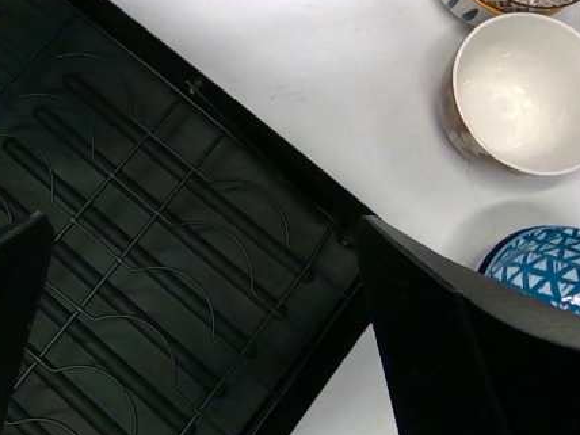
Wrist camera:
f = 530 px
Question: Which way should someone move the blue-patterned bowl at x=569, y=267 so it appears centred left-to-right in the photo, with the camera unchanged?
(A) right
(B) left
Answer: B

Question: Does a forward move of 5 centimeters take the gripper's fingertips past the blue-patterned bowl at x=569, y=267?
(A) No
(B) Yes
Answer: A

